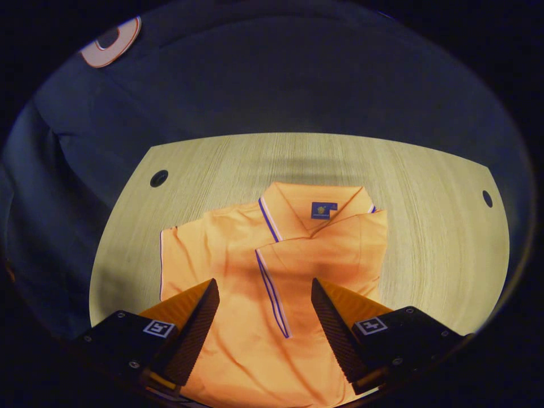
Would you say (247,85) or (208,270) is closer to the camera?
(208,270)

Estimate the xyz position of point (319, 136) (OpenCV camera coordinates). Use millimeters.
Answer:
(107, -171, 374)

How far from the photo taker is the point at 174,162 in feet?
1.305

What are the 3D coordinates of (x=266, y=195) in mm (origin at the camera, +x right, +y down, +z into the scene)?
(-9, -15, 296)

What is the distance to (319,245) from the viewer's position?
0.235 meters

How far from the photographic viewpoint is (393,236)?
23.0 cm

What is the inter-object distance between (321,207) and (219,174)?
0.679 feet

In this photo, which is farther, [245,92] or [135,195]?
[135,195]

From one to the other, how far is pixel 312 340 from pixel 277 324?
0.175ft

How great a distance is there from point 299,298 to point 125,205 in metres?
0.442

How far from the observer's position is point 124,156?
41.5cm

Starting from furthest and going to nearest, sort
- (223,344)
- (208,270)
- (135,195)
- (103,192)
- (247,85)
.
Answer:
(103,192)
(135,195)
(247,85)
(208,270)
(223,344)

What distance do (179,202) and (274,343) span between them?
0.314 metres

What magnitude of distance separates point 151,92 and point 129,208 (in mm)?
310

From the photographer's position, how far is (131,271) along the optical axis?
0.798ft

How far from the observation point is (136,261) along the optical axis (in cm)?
25.5

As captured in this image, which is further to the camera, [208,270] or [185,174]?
[185,174]

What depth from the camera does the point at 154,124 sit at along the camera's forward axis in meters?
0.355

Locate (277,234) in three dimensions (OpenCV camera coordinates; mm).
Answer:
(8, 50, 257)

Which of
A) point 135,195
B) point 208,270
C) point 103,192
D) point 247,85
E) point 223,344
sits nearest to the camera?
point 223,344

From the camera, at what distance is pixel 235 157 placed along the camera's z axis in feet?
1.214

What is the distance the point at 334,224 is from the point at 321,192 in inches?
2.67

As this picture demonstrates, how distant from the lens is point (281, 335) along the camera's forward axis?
170 mm
